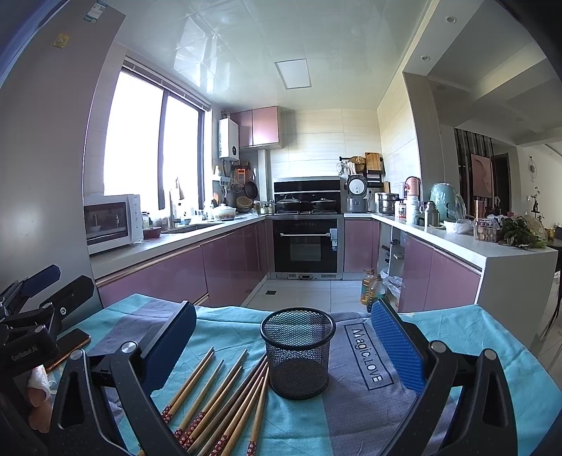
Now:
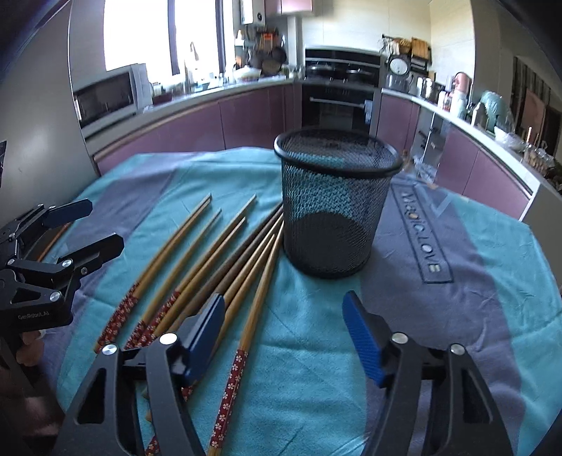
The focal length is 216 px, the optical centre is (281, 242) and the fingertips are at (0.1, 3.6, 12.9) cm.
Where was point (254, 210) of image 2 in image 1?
[246, 360]
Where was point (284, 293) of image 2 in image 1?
[274, 410]
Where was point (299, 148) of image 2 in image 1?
[274, 326]
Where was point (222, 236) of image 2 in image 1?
[228, 378]
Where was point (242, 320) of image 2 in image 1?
[249, 427]
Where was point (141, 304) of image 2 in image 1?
[175, 419]
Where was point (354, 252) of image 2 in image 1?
[317, 381]
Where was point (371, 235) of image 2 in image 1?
[325, 371]
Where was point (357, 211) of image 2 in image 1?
[316, 358]
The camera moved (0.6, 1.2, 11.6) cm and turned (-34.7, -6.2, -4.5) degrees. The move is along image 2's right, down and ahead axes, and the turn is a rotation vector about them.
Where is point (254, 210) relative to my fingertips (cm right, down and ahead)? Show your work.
Match in image 1: (246, 360)
Lens distortion: too large to triangulate
Depth ≈ 23.7 cm
Right of the camera ≈ -3.1 cm
Down from the camera ≈ -3.6 cm
Offset = (right, down, depth) - fingertips = (-3.1, -3.6, 23.7) - (0.1, 3.6, 12.9) = (-3.2, -7.2, 10.8) cm
Between the fingers? no
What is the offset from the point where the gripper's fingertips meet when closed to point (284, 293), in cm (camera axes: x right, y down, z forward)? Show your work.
Match in image 1: (274, 410)
Lens distortion: too large to triangulate
Depth ≈ 16.0 cm
Right of the camera = (x - centre x) * depth / focal length = (284 - 281) * 16.0 / 216 = 0.2 cm
Down from the camera = (y - centre y) * depth / focal length = (293 - 242) * 16.0 / 216 = 3.8 cm
Offset = (right, down, depth) - fingertips = (0.2, 3.8, 16.0) - (0.1, 3.6, 12.9) = (0.1, 0.2, 3.1) cm
Between the fingers? no
